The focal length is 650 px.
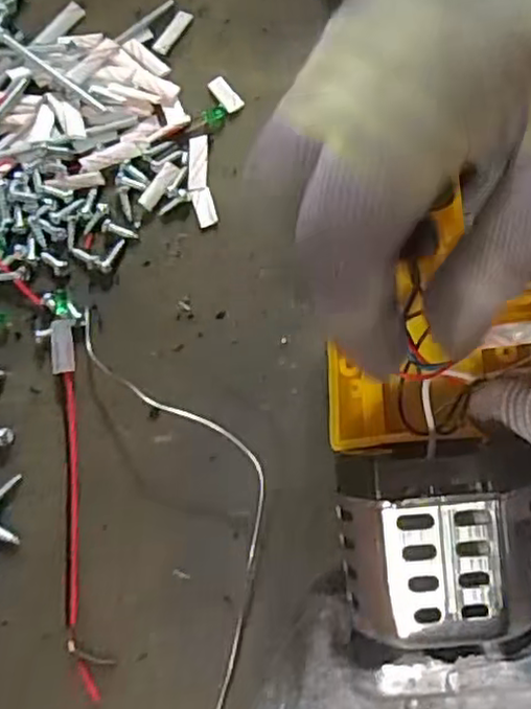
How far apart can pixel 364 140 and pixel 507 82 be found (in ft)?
0.104

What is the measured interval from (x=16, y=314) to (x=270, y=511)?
12.0 cm

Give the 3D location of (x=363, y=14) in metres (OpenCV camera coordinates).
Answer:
(0.020, -0.075, 0.128)

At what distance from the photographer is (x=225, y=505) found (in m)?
0.247

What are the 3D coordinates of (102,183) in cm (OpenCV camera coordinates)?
(-6.5, -7.1, 26.8)

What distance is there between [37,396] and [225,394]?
0.222 ft

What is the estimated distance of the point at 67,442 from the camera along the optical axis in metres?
0.261

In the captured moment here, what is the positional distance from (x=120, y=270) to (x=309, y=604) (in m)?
0.134

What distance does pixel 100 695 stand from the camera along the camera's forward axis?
248 mm

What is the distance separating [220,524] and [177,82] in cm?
17.0

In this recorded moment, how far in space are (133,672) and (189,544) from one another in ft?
0.123

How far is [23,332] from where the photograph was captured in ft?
0.881

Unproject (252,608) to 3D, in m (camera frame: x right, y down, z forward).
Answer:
(-0.001, 0.075, 0.241)

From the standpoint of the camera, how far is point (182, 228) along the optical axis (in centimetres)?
26.0

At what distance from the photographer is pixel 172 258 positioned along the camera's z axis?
0.855 feet

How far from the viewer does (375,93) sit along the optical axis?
12.3 cm

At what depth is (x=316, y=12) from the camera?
25.9cm

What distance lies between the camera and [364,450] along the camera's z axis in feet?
0.703
